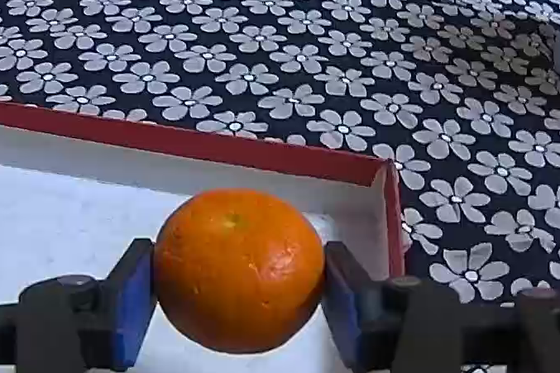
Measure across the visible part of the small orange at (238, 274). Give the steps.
Physical size ≈ 3.7 cm
Opposite edges: (238, 188), (238, 352)
Size in pixels = 352 − 188 = 164 px
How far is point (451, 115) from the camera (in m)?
0.365
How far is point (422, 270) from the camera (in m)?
0.253
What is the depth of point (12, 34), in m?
0.431
